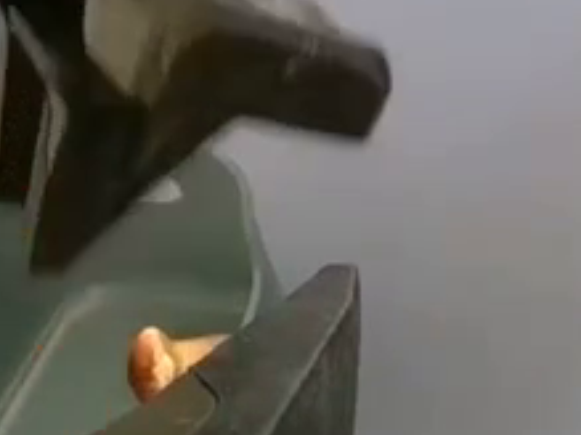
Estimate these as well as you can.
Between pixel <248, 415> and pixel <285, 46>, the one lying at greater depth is pixel <285, 46>.
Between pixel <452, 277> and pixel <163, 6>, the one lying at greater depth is pixel <452, 277>.
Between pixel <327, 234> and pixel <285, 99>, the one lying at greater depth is pixel <327, 234>.
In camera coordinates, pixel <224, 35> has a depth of 14.6 centimeters.
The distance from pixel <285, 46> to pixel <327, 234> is 20.6 centimeters.
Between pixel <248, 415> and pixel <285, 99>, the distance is 9.5 centimeters.
